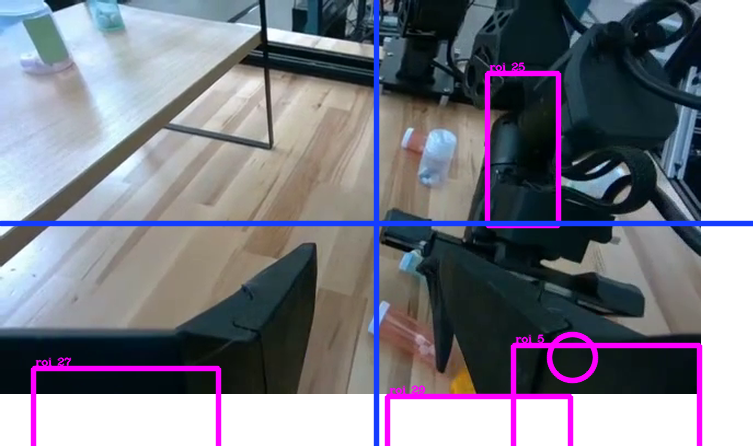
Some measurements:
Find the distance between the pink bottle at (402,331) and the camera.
approximately 0.289 metres

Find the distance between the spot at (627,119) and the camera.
approximately 0.191 metres

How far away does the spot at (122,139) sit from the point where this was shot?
approximately 0.206 metres

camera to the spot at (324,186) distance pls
approximately 0.403 metres

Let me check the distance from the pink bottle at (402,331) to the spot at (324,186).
approximately 0.182 metres

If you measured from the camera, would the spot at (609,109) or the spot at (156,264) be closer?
the spot at (609,109)

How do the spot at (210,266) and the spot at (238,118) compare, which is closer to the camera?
the spot at (210,266)

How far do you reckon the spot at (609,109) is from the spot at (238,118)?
approximately 0.425 metres

